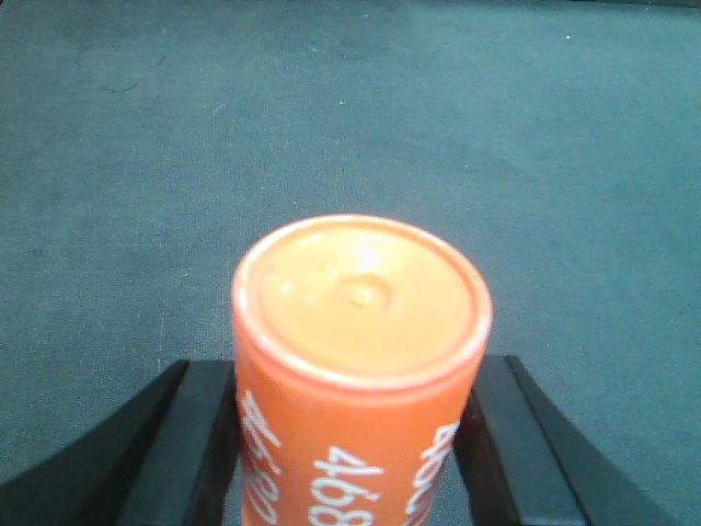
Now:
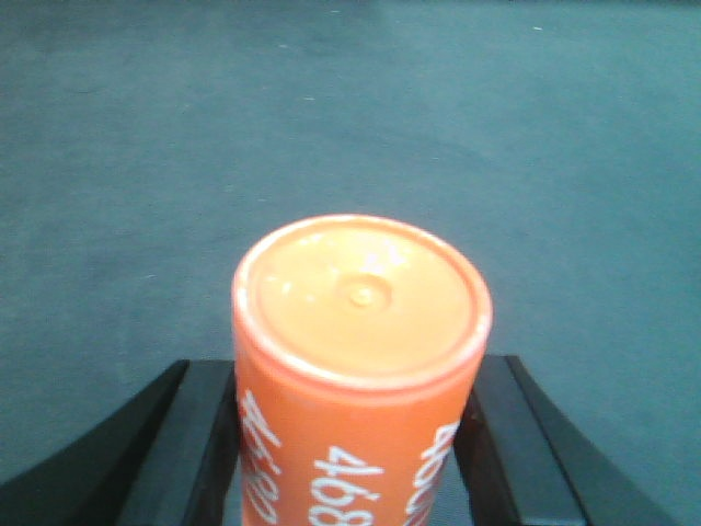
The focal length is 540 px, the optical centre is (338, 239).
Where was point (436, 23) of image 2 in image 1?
[466, 30]
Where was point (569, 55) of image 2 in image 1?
[599, 64]
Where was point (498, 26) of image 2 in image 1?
[529, 34]
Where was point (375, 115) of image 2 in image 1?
[406, 120]
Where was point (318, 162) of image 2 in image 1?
[350, 166]
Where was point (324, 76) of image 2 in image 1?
[356, 80]
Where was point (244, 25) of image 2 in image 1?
[277, 28]
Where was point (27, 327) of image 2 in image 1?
[68, 320]
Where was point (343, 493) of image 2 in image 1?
moved
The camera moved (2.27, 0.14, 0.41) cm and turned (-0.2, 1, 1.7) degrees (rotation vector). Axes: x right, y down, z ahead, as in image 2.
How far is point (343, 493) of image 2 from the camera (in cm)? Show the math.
Same point in image 1: it moved, so can't triangulate
Estimated depth ~ 9.3 cm
